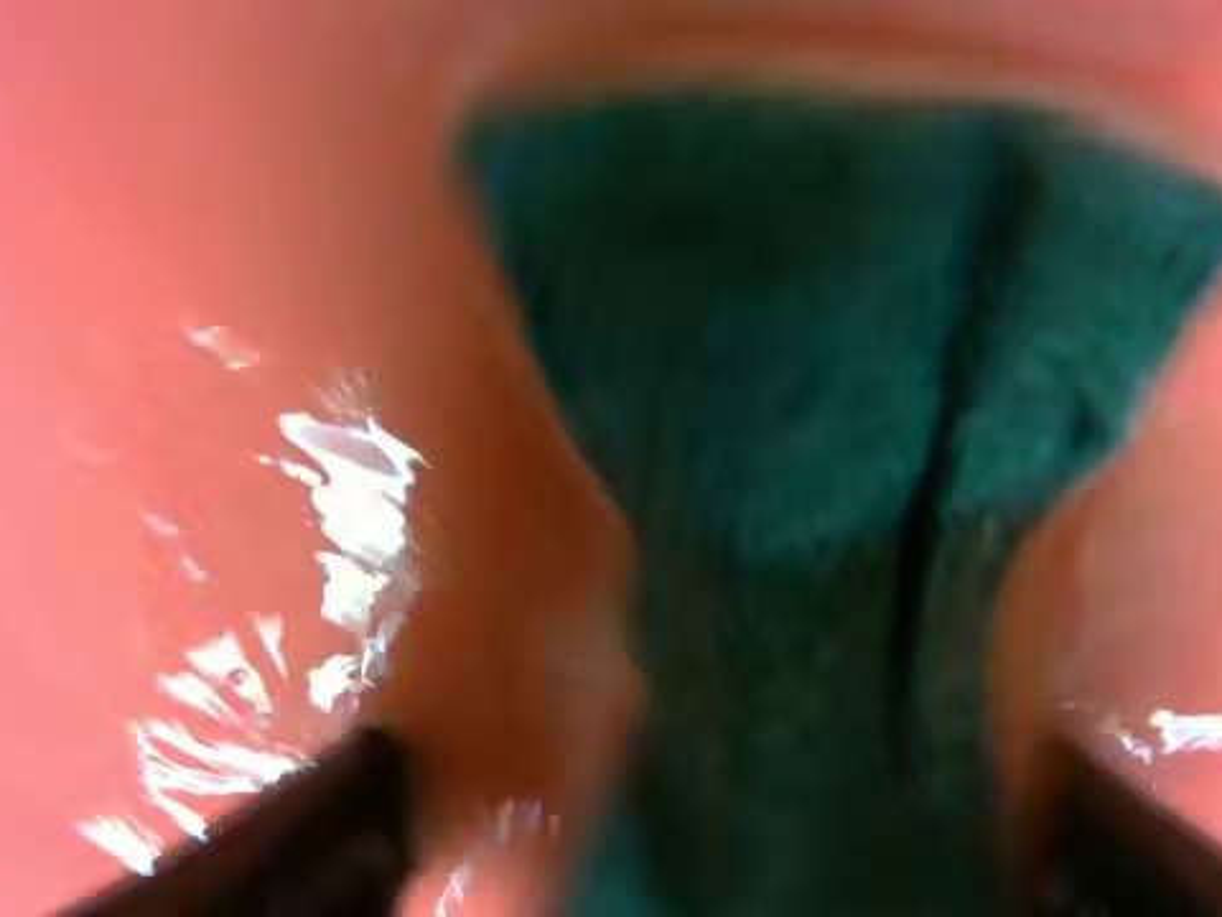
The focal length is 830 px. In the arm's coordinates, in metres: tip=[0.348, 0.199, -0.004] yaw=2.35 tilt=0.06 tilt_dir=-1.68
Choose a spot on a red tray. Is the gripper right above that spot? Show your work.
Red tray: pixel (98, 255)
Spot straight below the gripper: (701, 753)
Gap right in the image ≈ -0.051 m
Gap up in the image ≈ 0.057 m
Image right, in the arm's axes = (cos(yaw), sin(yaw)) = (cos(2.35), sin(2.35)) = (-0.703, 0.711)
Image up, in the arm's axes = (-sin(yaw), cos(yaw)) = (-0.711, -0.703)
Move = gap right × image right + gap up × image up = -0.051 × (-0.703, 0.711) + 0.057 × (-0.711, -0.703) = (-0.005, -0.076) m
Target = tip + move = (0.348, 0.199) + (-0.005, -0.076) = (0.343, 0.123) m
Distance to move = √((-0.005)² + (-0.076)²) = 0.076 m
Lined up (within 0.02 m)? 0.076 ≥ 0.02, so no
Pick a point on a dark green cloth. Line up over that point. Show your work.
Dark green cloth: pixel (836, 383)
Spot straight below the gripper: (701, 753)
Gap right in the image ≈ 0.012 m
Gap up in the image ≈ 0.047 m
Image right, in the arm's axes = (cos(yaw), sin(yaw)) = (cos(2.35), sin(2.35)) = (-0.703, 0.711)
Image up, in the arm's axes = (-sin(yaw), cos(yaw)) = (-0.711, -0.703)
Move = gap right × image right + gap up × image up = 0.012 × (-0.703, 0.711) + 0.047 × (-0.711, -0.703) = (-0.042, -0.025) m
Target = tip + move = (0.348, 0.199) + (-0.042, -0.025) = (0.306, 0.174) m
Distance to move = √((-0.042)² + (-0.025)²) = 0.049 m
Lined up before moving (within 0.02 m)? 0.049 ≥ 0.02, so no
